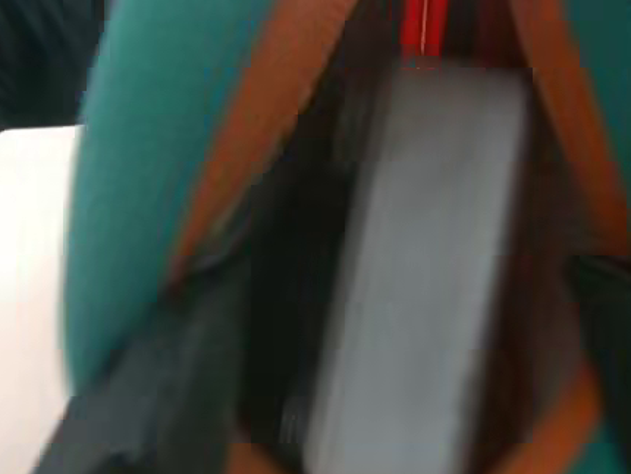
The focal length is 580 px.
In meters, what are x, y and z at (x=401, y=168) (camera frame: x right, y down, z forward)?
(0.014, -0.011, 0.095)

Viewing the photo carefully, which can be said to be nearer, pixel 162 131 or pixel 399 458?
pixel 162 131

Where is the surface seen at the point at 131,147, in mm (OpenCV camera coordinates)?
(-22, -11, 70)

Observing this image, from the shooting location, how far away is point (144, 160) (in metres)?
0.070

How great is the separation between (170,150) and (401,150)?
41mm

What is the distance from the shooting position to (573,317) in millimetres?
90

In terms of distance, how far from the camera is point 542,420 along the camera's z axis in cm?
9.2

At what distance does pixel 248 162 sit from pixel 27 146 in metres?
0.449

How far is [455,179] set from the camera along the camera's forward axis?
9.4cm

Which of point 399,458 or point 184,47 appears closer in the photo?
point 184,47

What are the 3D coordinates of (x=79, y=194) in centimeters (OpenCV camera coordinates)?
(-2.9, -0.5, 7.2)

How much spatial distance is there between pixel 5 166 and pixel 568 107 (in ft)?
1.476

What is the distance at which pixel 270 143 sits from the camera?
8.1 centimetres

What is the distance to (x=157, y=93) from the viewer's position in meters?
0.069

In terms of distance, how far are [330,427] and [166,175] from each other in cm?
5.3

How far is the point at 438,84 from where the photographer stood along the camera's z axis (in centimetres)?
9.7

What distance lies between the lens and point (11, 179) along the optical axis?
0.425m

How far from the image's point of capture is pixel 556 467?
0.286ft
